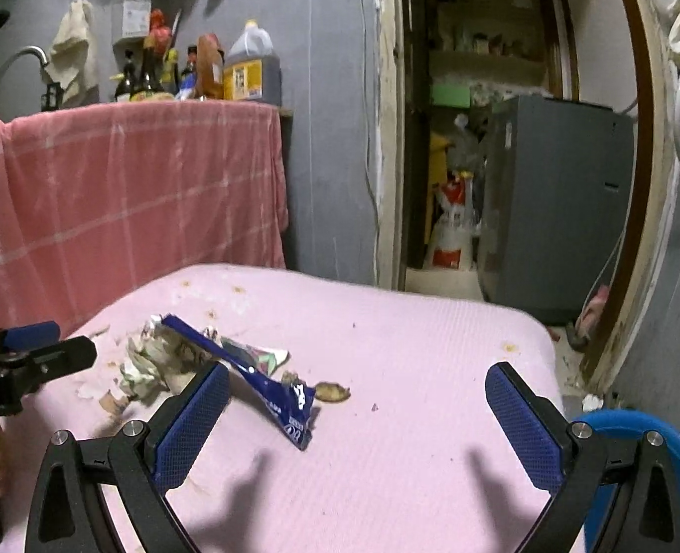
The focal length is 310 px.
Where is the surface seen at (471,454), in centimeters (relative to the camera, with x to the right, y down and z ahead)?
(6.9, 9.6, 13.4)

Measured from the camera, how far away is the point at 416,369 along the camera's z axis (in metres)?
0.21

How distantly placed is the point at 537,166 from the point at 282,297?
0.92 m

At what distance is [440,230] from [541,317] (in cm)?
70.4

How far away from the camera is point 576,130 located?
27.22 inches

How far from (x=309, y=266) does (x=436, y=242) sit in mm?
958

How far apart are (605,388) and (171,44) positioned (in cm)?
172.1

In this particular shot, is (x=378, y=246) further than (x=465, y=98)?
No

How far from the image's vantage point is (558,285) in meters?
0.92

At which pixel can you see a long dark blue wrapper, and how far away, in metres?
(256, 381), 0.152 metres

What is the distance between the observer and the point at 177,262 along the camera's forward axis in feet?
1.40

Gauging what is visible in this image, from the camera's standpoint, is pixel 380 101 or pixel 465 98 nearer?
pixel 380 101

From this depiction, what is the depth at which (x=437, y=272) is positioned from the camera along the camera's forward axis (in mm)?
1535

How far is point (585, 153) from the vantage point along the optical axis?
0.71 m

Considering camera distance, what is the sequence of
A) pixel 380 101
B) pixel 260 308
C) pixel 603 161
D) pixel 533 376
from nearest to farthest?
1. pixel 533 376
2. pixel 260 308
3. pixel 380 101
4. pixel 603 161

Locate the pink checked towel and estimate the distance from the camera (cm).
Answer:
(123,187), 30.4 cm

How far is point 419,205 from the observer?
146.4 cm

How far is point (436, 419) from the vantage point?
0.16 metres

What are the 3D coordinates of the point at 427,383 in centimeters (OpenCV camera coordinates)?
(5.8, 7.2, 19.2)
